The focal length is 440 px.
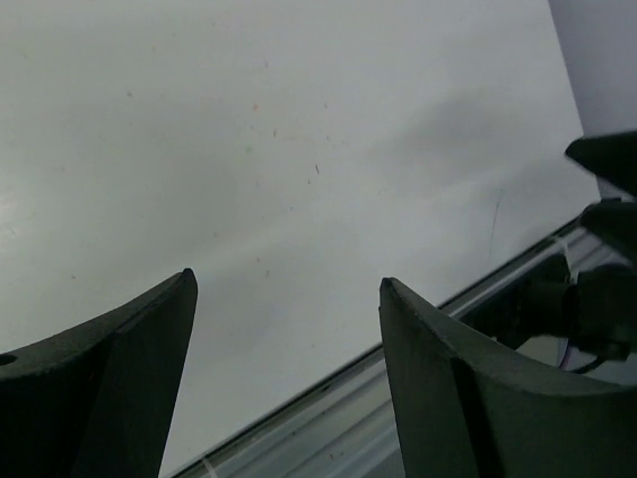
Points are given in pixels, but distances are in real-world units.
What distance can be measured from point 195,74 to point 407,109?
23.0cm

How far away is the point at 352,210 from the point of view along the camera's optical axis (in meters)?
0.434

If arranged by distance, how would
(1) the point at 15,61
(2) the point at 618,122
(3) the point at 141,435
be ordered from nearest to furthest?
1. (3) the point at 141,435
2. (1) the point at 15,61
3. (2) the point at 618,122

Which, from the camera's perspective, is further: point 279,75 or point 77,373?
point 279,75

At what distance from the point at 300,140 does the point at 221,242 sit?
0.121 metres

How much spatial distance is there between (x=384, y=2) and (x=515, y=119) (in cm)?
23.4

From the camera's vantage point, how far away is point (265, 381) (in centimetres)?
37.9

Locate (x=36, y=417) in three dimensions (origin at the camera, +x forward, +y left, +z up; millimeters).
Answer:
(63, 41, -26)

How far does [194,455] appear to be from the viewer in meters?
0.345

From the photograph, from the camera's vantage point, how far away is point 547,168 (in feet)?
1.986

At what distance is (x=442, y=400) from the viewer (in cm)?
8.5

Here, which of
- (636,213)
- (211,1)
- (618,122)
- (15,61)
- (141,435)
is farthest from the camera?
(618,122)

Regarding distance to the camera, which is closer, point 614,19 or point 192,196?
point 192,196

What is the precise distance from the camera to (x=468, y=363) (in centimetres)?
7.9

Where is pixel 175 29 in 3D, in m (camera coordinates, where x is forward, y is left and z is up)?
(0.352, 0.117, 0.171)

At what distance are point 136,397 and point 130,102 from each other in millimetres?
291

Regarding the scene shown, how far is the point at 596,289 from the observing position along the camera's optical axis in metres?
0.445

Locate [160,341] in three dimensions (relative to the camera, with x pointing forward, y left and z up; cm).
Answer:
(11.4, 4.1, -2.7)

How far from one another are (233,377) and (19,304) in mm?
166

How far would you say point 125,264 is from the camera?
32.5cm

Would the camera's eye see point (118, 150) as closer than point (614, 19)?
Yes

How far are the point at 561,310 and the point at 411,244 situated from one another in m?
0.180

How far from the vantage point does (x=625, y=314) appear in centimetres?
42.1
